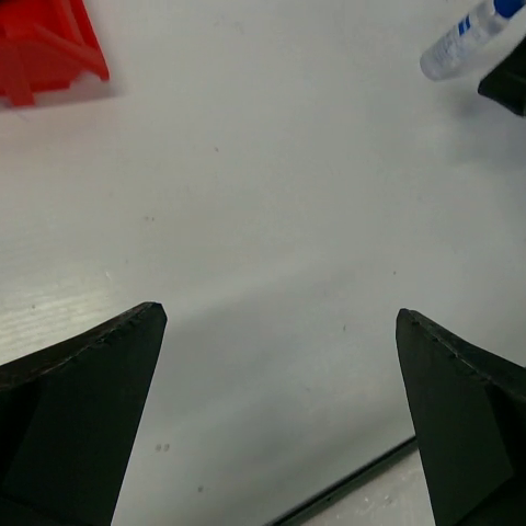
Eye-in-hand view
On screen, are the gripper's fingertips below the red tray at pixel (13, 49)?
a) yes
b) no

a

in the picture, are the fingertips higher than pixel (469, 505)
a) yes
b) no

a

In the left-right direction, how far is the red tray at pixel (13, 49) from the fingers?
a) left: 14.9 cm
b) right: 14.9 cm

a

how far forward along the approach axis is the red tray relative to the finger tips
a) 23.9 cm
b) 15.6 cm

b

